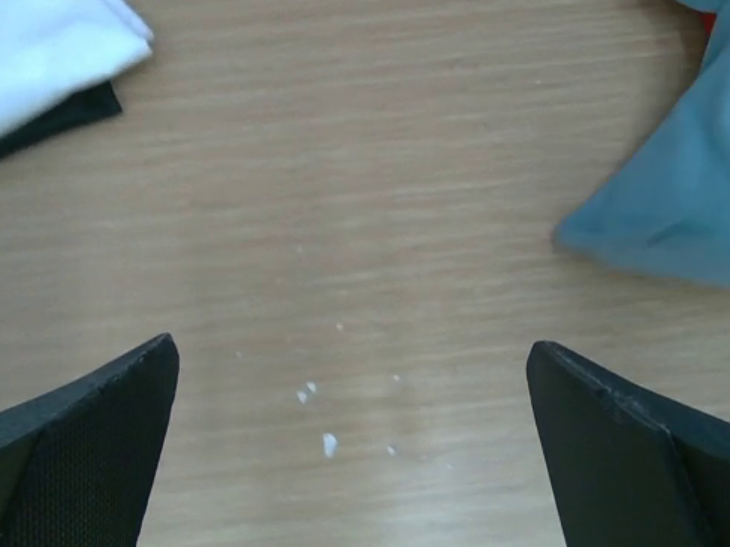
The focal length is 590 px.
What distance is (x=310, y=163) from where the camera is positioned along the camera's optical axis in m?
0.50

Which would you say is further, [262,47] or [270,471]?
[262,47]

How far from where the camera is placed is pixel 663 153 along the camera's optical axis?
17.18 inches

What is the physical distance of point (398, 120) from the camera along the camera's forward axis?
1.669ft

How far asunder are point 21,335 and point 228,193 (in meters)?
0.20

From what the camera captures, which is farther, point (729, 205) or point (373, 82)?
point (373, 82)

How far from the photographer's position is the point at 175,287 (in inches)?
18.60

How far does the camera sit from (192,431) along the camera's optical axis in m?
0.44

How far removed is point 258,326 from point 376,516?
0.554ft

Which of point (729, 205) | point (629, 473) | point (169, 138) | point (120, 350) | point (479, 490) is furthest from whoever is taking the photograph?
point (169, 138)

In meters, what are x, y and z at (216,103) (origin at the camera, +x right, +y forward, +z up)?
(-0.130, 0.515, 0.148)

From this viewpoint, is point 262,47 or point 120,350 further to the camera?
point 262,47

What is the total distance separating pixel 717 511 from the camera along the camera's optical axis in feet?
0.24

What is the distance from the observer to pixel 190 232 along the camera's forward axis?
484 mm

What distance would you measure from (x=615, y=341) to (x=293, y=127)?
1.044 ft

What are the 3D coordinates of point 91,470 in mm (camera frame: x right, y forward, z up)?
(-48, 102, -34)

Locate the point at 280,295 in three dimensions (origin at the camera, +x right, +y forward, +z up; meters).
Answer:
(-0.067, 0.470, -0.017)

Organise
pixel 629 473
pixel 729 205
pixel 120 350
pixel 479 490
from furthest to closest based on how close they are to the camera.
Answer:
pixel 120 350 > pixel 479 490 > pixel 729 205 > pixel 629 473

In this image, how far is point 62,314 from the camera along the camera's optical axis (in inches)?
18.41

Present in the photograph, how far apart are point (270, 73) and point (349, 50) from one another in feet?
0.24

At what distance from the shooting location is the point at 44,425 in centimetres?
9.0

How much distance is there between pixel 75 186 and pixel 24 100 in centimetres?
7.5

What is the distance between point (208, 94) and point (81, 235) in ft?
0.53
